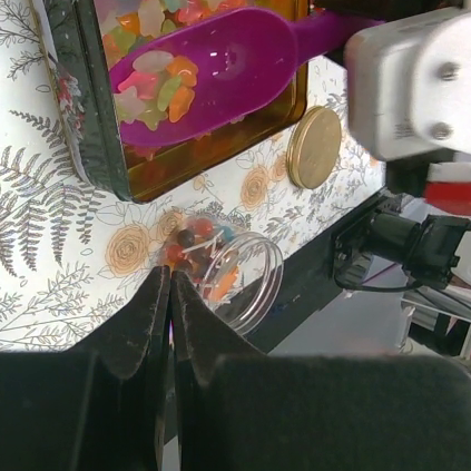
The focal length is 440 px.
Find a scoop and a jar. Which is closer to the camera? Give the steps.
Scoop: at (247, 51), depth ~ 25.2 cm
Jar: at (233, 265), depth ~ 33.2 cm
Depths: 25.2 < 33.2
Closer: scoop
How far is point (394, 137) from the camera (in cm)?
14.4
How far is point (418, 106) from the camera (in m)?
0.136
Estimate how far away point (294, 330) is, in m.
0.565
